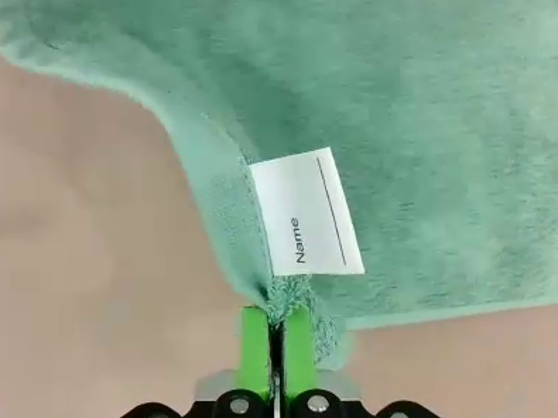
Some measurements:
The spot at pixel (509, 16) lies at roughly 23.0cm from the camera.
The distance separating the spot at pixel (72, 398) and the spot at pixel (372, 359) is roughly 19.8cm.
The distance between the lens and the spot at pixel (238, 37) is 24.4cm.
